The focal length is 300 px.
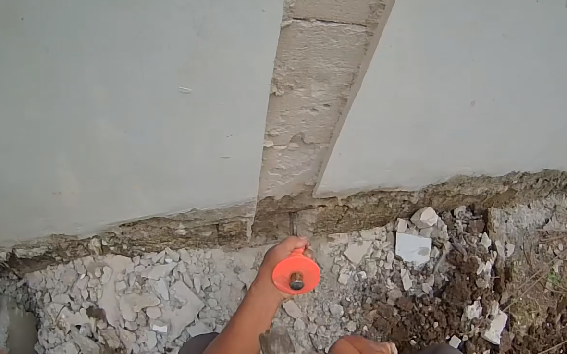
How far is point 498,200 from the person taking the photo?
0.855 m

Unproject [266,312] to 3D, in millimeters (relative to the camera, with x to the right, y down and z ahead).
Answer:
(-30, 218, 443)

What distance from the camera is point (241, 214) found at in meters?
0.540

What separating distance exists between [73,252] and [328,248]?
63.7 centimetres

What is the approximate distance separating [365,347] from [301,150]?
29.9cm

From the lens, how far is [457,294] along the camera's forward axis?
61.2cm

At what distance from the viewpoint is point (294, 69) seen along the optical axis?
324 mm

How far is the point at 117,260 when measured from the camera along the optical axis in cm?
56.6

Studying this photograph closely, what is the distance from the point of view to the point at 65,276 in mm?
528

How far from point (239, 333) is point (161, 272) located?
0.254 meters

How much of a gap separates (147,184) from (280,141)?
0.208 metres

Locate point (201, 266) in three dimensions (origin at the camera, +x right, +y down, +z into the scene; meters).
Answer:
(-0.189, 0.199, 0.637)

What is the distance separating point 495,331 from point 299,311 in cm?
57.1

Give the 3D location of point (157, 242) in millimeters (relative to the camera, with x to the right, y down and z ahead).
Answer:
(-271, 131, 581)

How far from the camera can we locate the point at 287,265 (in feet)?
1.522

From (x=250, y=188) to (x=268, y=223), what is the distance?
10.22 inches

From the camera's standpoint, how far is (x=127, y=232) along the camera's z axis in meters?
0.517

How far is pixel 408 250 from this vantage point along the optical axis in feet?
2.473
